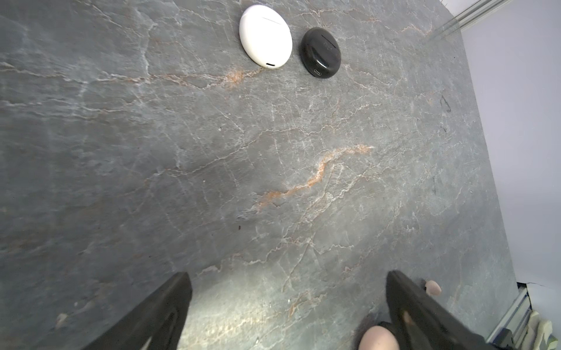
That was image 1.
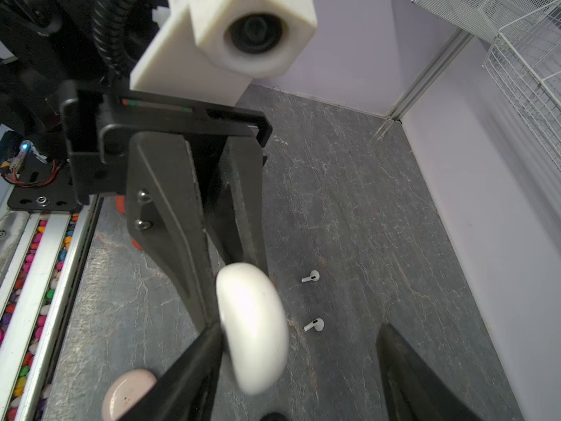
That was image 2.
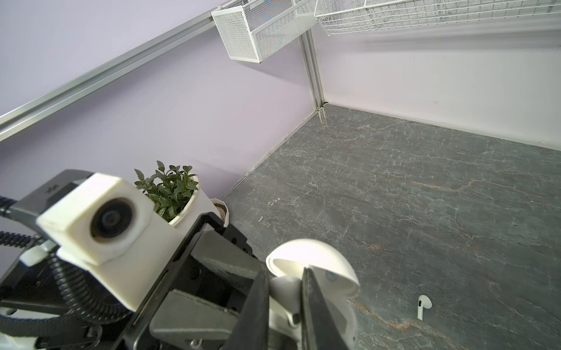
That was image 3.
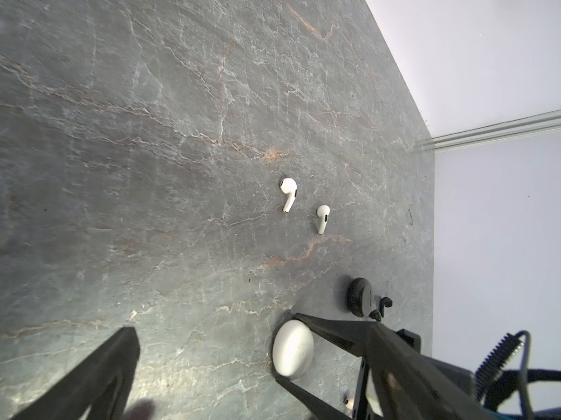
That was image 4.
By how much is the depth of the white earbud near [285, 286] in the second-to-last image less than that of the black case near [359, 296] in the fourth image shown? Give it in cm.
22.0 cm

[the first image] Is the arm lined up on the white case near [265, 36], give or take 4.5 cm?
no

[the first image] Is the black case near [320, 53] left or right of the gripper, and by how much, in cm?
4.0 cm to the right

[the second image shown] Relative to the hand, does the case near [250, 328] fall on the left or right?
left

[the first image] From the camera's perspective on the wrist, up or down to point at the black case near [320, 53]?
up

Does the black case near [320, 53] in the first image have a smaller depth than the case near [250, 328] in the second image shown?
no

